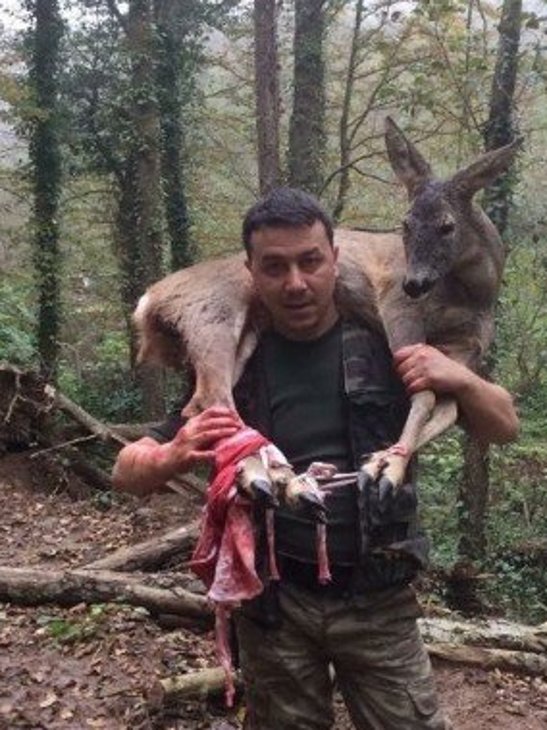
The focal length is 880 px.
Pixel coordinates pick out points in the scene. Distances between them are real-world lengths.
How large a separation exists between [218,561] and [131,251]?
1590 centimetres

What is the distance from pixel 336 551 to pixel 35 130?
17002mm

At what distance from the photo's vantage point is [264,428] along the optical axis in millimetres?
2792

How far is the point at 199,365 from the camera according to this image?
9.51 ft

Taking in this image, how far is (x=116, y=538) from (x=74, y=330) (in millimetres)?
14467

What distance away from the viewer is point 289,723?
2644 millimetres

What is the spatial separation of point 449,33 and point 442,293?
12.2m

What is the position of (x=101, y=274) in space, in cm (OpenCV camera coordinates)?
(-408, -211, 2146)

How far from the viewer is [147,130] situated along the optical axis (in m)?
14.8

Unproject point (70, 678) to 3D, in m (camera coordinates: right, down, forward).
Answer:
(-1.22, 1.89, 5.21)

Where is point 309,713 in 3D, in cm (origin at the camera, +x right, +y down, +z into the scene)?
(11, 109, 266)

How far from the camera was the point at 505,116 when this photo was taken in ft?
34.8

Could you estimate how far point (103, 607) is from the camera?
5.99m

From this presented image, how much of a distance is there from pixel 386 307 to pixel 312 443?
570 mm

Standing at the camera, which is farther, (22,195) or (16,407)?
(22,195)

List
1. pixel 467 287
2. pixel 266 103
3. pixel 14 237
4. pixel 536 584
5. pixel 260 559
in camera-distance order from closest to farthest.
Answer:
pixel 260 559 → pixel 467 287 → pixel 266 103 → pixel 536 584 → pixel 14 237

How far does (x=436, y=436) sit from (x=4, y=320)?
2127 centimetres

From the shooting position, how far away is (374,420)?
8.96ft

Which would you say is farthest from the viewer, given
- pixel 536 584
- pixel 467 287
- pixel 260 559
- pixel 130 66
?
pixel 130 66

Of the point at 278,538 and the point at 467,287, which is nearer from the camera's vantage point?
the point at 278,538

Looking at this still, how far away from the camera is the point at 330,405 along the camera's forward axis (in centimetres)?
275

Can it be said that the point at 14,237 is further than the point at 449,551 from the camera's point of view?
Yes

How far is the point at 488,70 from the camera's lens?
11516 millimetres
